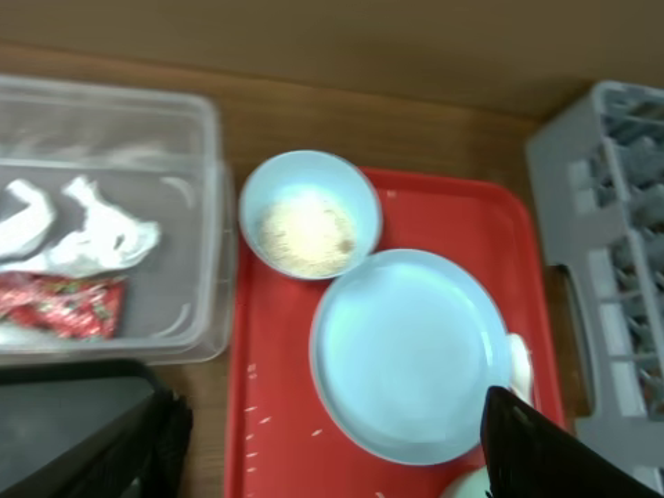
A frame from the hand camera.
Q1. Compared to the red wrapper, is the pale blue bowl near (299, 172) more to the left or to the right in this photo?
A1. right

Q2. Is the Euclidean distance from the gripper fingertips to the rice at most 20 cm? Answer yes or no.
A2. no

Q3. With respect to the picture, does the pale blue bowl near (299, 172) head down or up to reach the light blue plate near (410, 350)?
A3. down

